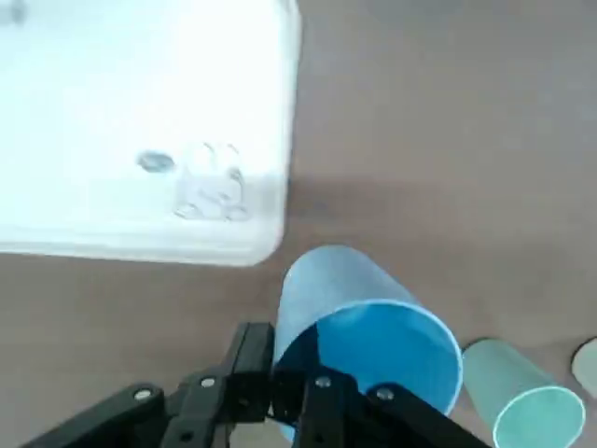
The camera is separated from the spot at [122, 221] by 29.6 cm.
The distance between the camera and the tray at [141, 122] comes out to 27.6 cm.
The depth of the spot at [325, 385] is 10.2 cm.
Of the two, the spot at [112, 89] and the spot at [63, 284], the farther is the spot at [63, 284].
Between the spot at [131, 101] and the spot at [77, 297], the one closer to the camera is the spot at [131, 101].
The distance from the spot at [131, 101] to the spot at [63, 284] is 16.7 cm.
The depth of the spot at [499, 246] is 33.2 cm.
